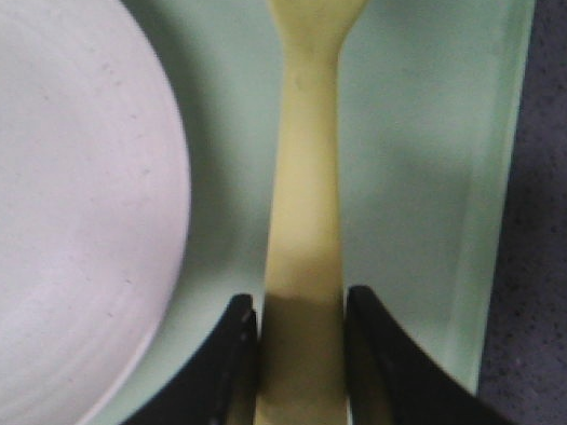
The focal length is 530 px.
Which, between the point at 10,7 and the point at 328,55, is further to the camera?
the point at 10,7

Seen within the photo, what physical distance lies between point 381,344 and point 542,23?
16.9 cm

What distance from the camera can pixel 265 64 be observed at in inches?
7.70

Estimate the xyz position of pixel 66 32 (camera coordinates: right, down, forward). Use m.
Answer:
(-0.078, -0.065, 0.192)

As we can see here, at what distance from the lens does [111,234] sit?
19.4 centimetres

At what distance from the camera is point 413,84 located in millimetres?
197

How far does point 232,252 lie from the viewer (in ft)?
0.65

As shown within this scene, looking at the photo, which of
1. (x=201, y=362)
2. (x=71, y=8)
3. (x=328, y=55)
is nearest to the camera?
(x=201, y=362)

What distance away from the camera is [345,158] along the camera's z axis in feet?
0.65

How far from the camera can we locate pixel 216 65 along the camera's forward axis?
19.5 centimetres

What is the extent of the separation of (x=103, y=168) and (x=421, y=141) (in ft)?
0.39

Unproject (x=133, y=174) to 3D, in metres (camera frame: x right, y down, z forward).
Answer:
(-0.054, -0.014, 0.194)

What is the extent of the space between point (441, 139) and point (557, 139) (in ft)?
0.15

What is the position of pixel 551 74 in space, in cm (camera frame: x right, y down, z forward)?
(10.3, -5.3, 20.1)

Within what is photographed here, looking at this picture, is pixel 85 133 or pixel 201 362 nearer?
pixel 201 362

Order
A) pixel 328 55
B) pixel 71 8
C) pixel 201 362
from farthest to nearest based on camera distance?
pixel 71 8
pixel 328 55
pixel 201 362

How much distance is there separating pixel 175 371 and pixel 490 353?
0.12 meters

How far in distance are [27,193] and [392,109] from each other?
136 mm

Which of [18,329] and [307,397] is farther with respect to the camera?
[18,329]

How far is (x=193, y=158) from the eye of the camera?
197 mm

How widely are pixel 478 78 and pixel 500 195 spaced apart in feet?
0.15

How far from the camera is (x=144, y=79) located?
18.2 cm

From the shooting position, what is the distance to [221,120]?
7.72 inches
